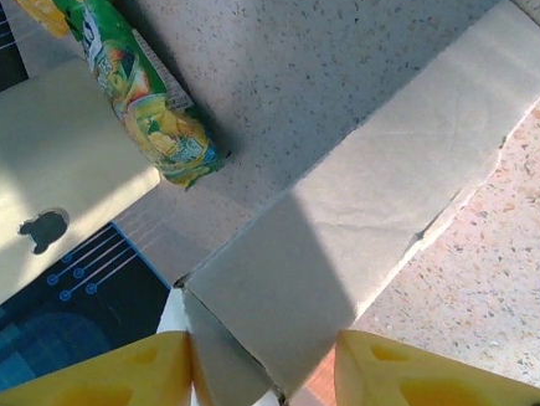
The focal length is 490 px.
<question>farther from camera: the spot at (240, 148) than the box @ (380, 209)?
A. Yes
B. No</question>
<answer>A</answer>
